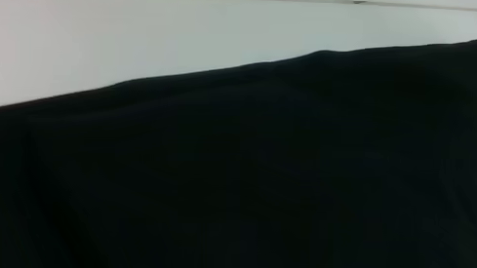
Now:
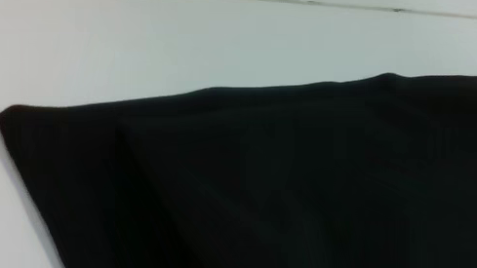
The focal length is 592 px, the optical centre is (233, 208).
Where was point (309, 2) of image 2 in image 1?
out of view
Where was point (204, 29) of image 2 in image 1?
[148, 29]
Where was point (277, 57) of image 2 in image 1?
[227, 56]
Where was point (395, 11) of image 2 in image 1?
[355, 2]
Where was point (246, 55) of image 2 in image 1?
[193, 55]
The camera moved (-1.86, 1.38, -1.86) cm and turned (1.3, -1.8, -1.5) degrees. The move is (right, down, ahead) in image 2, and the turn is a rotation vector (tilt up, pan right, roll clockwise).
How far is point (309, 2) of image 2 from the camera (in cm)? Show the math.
In image 1: out of view, so can't triangulate
Depth by eye ~ 46.3 cm
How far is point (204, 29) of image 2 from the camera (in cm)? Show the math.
In image 1: (148, 29)
Lens distortion: small
Without the rotation = (148, 29) rotated by (-1.3, 1.8, 1.5) degrees = (172, 42)
Shift in x = 172 - 204 = -32 px
Pixels from centre = 172 - 233 = -61 px
Depth = (focal length * move right - pixels from centre * move ahead) / shift = (592 * (-1.86) - (-61) * (-1.86)) / (-32) = (-1101.12 - 113.46) / (-32) = -1214.58 / (-32) = 38.0 cm
